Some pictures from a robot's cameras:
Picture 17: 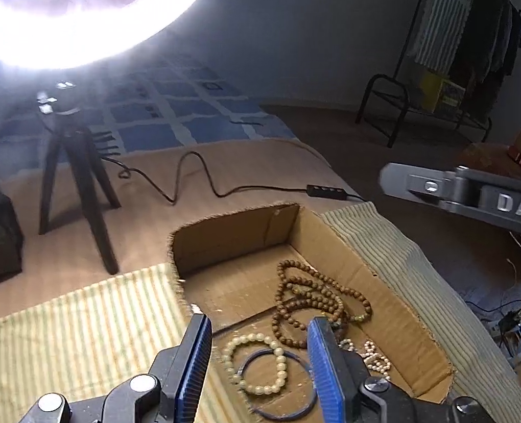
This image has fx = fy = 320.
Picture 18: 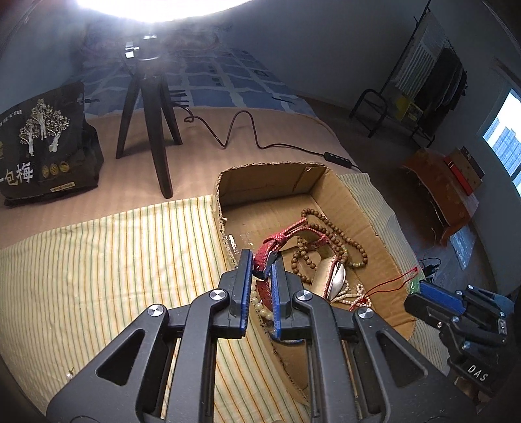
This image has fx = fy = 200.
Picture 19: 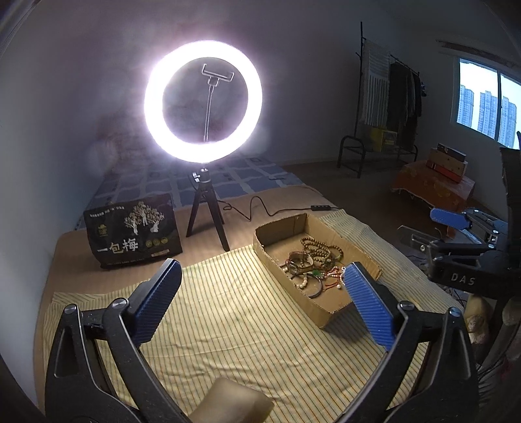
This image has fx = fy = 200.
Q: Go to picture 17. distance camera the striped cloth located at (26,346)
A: 214 millimeters
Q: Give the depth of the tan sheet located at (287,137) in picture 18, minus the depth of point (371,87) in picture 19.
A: -1154 millimeters
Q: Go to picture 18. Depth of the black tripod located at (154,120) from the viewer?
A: 195 millimeters
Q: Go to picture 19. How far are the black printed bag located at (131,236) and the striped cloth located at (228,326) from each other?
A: 290 millimeters
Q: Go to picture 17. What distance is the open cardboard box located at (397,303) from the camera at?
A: 275 millimeters
